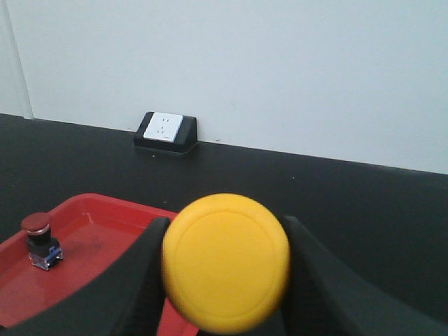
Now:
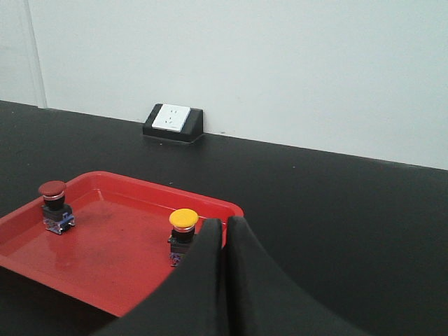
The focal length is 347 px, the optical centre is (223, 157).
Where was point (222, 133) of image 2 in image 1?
[217, 141]
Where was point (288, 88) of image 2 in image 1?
[284, 94]
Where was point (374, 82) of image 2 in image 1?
[374, 86]
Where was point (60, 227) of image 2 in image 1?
[47, 263]
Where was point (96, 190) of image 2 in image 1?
[85, 213]
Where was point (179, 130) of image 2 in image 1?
[172, 140]
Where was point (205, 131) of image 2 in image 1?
[199, 139]
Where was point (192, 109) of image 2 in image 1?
[184, 117]
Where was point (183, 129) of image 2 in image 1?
[176, 139]
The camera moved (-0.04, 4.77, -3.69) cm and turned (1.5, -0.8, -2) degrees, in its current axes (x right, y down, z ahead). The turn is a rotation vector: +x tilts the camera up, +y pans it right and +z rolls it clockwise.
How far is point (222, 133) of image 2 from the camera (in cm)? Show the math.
Same point in image 1: (217, 141)
Lens distortion: small
With the camera's turn undone = (217, 141) rotated by (-1.5, 0.8, 2) degrees = (222, 150)
Disparity in y = 150 − 133 = 17 px
Pixels from centre = 150 − 157 = -7 px
Depth = (focal length × move down − pixels from centre × move ahead) / disparity = (347 × 4.77 − (-7) × (-3.69)) / 17 = (1655.19 − 25.83) / 17 = 1629.36 / 17 = 95.8 cm
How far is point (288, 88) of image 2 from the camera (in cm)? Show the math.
Same point in image 1: (284, 94)
Lens distortion: small
With the camera's turn undone = (284, 94) rotated by (-1.5, 0.8, 2) degrees = (291, 105)
Disparity in y = 105 − 88 = 17 px
Pixels from centre = 105 − 157 = -52 px
Depth = (focal length × move down − pixels from centre × move ahead) / disparity = (347 × 4.77 − (-52) × (-3.69)) / 17 = (1655.19 − 191.88) / 17 = 1463.31 / 17 = 86.1 cm
